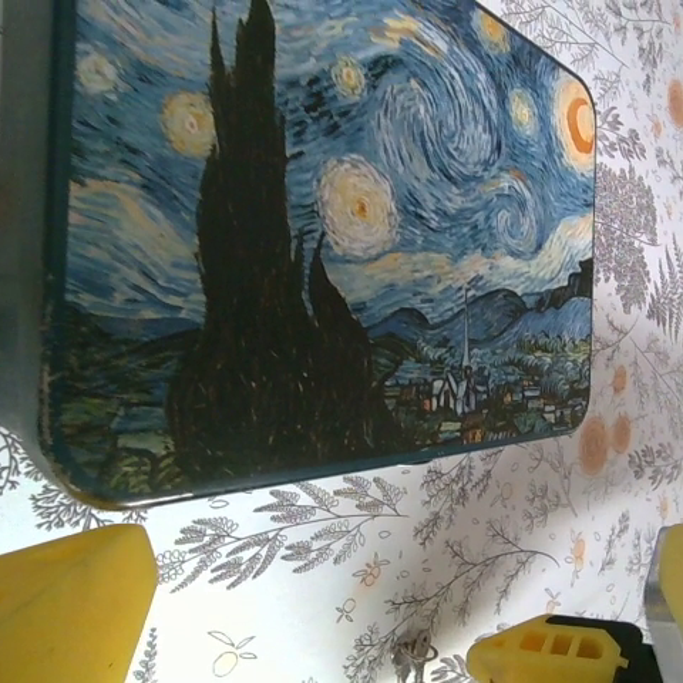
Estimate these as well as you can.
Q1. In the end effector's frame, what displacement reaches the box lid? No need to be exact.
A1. 0.02m to the left, 0.04m up and 0.05m forward

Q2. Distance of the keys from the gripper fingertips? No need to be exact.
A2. around 0.19m

